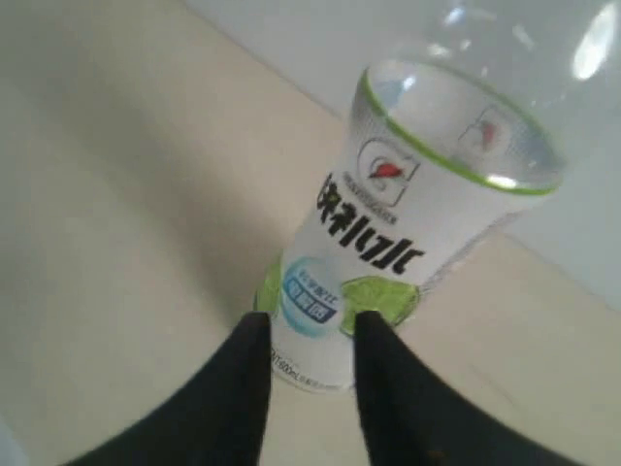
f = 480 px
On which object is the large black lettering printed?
The large black lettering is printed on the white wrapper around the bottle.

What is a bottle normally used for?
A bottle is normally used for holding and storing liquids, such as beverages.

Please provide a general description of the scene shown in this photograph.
A clear bottle with a white and green printed wrapper is shown at an angle against a plain, pale surface. Two dark gripper fingers extend into the view from the bottom edge. The image is somewhat blurry, and the upper part of the bottle extends beyond the frame.

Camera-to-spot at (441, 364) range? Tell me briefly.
Estimated at 27.5 centimeters.

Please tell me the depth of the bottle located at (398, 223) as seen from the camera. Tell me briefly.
The bottle located at (398, 223) sits about 14.8 centimeters away.

